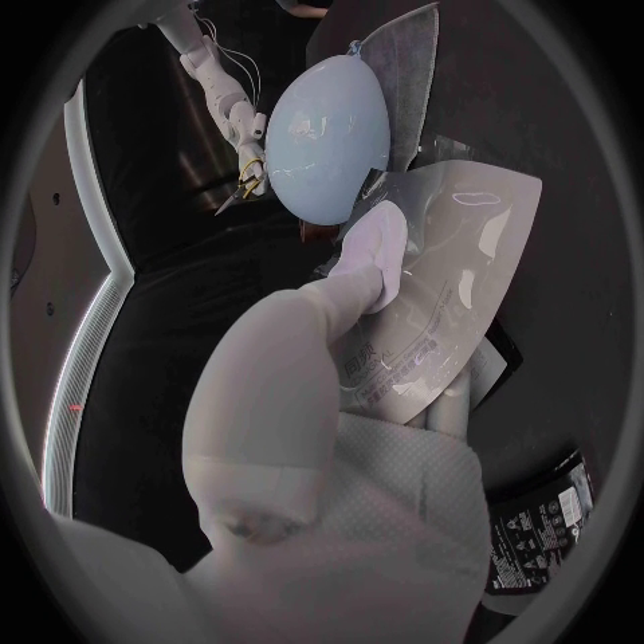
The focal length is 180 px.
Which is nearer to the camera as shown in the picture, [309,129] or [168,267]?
[309,129]

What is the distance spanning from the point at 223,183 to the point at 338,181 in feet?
4.445

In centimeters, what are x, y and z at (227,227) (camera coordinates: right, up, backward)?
(-79.7, 63.3, -131.5)

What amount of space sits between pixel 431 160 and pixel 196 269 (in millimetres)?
1441

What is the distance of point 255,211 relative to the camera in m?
1.322

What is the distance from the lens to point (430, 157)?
0.156 m

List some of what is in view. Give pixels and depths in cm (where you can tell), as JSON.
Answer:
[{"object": "balloon", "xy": [328, 128], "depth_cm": 15.0}, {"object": "shiny packet", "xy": [451, 289]}]

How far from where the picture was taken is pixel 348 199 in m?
0.207

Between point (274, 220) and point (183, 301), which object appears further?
point (274, 220)

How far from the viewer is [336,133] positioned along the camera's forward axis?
15.3 cm

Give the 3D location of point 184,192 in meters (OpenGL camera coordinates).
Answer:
(-1.032, 0.774, -0.988)

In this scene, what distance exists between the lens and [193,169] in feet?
3.013

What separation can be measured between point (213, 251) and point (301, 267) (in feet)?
2.461

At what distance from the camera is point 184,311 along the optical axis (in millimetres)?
909

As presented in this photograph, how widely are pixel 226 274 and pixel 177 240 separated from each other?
0.673 m

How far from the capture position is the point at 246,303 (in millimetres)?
932

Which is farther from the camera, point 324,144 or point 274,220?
point 274,220

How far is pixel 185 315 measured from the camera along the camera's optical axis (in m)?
0.892
